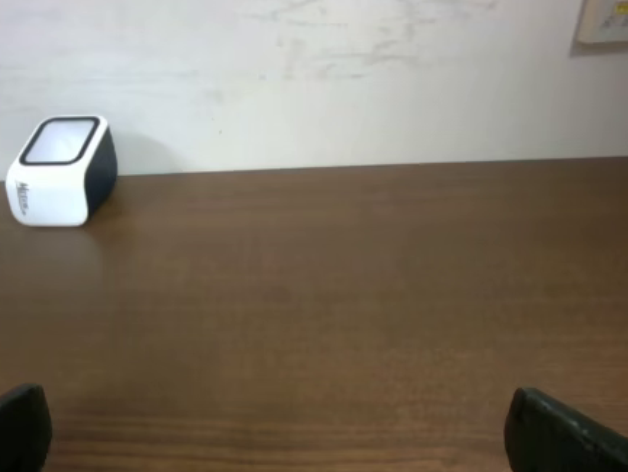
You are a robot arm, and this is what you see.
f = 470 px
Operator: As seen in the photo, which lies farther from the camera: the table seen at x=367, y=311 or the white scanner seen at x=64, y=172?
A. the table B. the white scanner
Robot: B
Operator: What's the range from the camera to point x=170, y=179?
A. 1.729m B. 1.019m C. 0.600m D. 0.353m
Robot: C
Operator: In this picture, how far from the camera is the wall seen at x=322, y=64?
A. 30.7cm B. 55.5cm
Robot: B
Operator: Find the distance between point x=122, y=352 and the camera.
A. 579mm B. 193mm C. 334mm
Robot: C
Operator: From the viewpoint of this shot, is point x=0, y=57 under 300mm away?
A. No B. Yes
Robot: A
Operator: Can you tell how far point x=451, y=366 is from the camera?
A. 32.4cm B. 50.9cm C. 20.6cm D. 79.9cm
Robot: A
